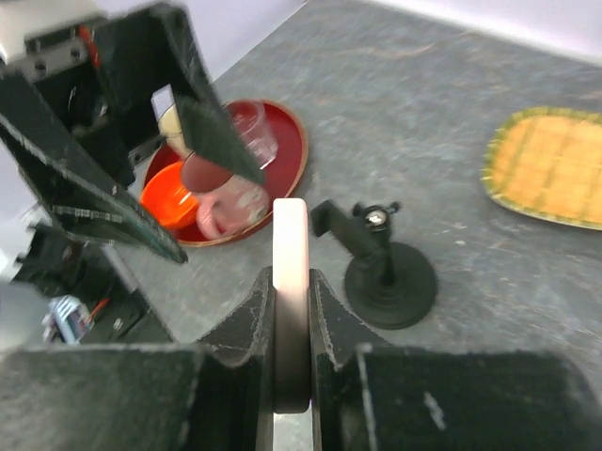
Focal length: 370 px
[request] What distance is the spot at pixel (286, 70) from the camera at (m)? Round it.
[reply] 0.73
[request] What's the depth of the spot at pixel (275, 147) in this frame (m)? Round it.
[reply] 0.61
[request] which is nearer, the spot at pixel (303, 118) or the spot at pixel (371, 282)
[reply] spot at pixel (371, 282)
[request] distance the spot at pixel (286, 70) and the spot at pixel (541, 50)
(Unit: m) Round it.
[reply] 0.44
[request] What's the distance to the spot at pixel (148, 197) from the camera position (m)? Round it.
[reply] 0.58
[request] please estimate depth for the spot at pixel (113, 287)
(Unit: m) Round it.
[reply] 0.57
